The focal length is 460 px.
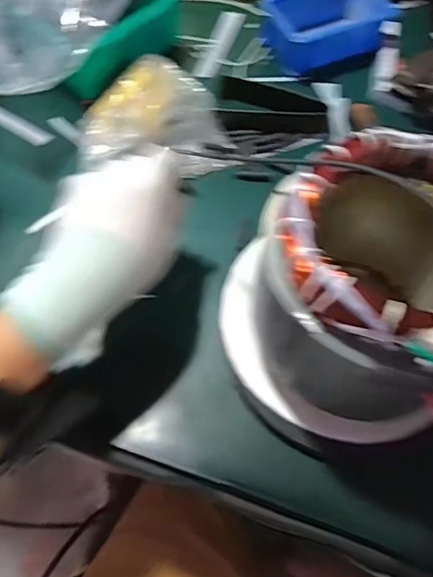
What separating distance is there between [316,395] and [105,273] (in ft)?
0.57

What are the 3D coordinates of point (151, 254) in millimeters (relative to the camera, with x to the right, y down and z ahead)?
(-48, -26, 326)

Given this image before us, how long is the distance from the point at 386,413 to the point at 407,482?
0.07m

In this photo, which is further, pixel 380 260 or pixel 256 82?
pixel 256 82

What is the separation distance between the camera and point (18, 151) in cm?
49.5

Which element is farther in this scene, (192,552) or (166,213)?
(192,552)

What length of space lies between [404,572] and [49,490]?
611mm

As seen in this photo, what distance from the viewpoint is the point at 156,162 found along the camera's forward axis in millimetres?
328

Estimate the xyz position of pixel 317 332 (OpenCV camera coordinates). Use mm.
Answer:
(54, 22, 253)

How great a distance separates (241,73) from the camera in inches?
22.07

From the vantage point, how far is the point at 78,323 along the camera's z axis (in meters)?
0.30

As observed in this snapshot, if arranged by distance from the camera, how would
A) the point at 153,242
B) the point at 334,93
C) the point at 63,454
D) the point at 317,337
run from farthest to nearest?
the point at 63,454 > the point at 334,93 > the point at 153,242 > the point at 317,337

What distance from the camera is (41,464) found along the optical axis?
77.3 centimetres

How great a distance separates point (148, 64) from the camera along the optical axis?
510 mm

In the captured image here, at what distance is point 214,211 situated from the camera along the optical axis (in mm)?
470

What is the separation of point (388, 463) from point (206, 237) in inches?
9.72

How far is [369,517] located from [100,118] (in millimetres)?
445

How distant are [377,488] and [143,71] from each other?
473 mm

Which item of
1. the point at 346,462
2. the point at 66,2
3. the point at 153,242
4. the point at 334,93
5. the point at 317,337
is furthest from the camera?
the point at 334,93

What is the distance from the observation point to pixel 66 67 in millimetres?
468

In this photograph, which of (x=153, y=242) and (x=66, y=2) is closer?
(x=153, y=242)

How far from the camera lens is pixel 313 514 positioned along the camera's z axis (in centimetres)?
36.5

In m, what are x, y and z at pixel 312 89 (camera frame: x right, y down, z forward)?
(0.119, -0.249, 0.547)
